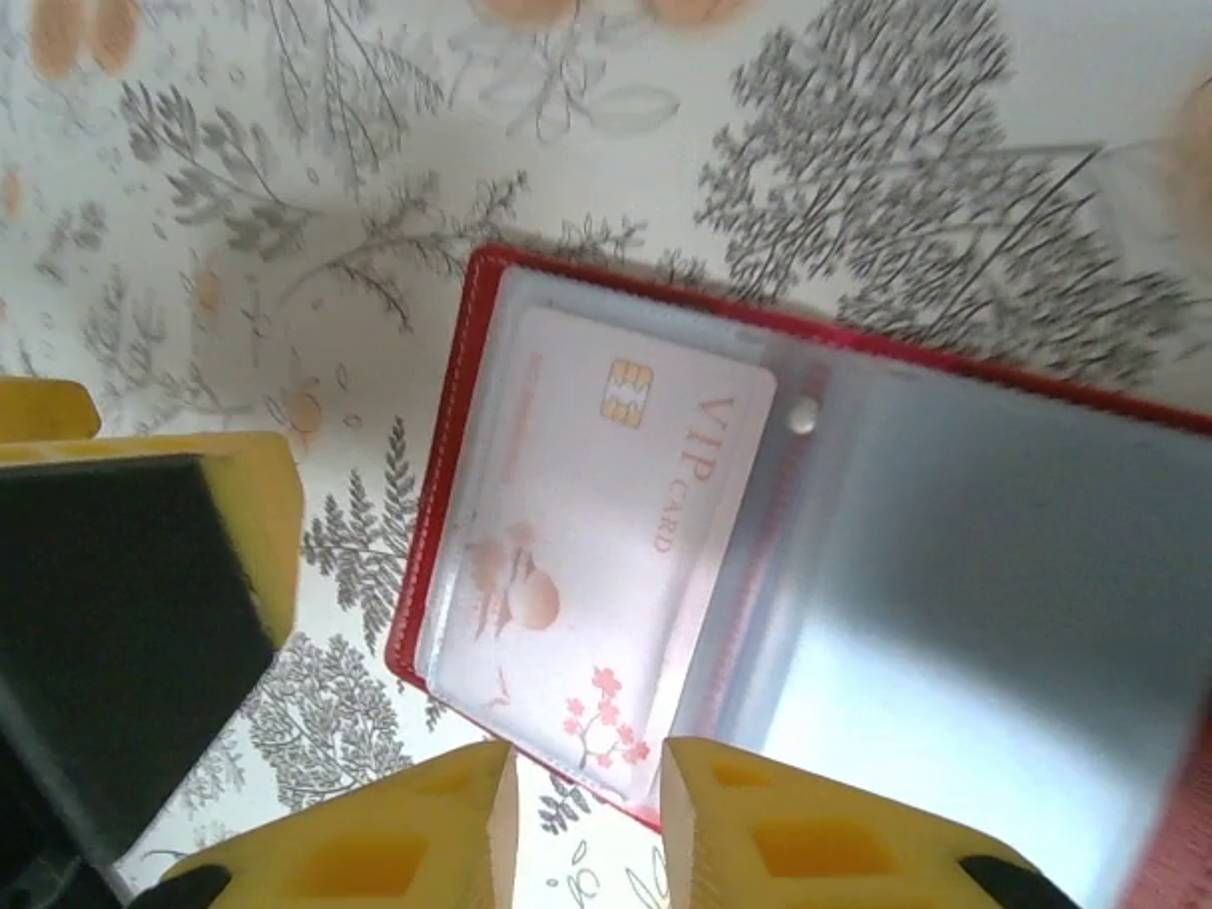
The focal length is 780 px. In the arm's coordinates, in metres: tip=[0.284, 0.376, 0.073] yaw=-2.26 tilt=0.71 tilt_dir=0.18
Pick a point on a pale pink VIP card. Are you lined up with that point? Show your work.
Pale pink VIP card: pixel (620, 439)
Going straight down, the gripper lands at: (762, 667)
Gap right in the picture ≈ -0.030 m
Gap up in the picture ≈ 0.043 m
Picture right, in the arm's axes = (cos(yaw), sin(yaw)) = (cos(-2.26), sin(-2.26)) = (-0.636, -0.772)
Picture up, in the arm's axes = (-sin(yaw), cos(yaw)) = (0.772, -0.636)
Move = gap right * picture right + gap up * picture up = -0.030 * (-0.636, -0.772) + 0.043 * (0.772, -0.636) = (0.052, -0.004) m
Target = tip + move = (0.284, 0.376) + (0.052, -0.004) = (0.336, 0.372) m
Length of the move = sqrt(0.052^2 + (-0.004)^2) = 0.052 m
Lined up (within 0.02 m)? 0.052 >= 0.02, so no
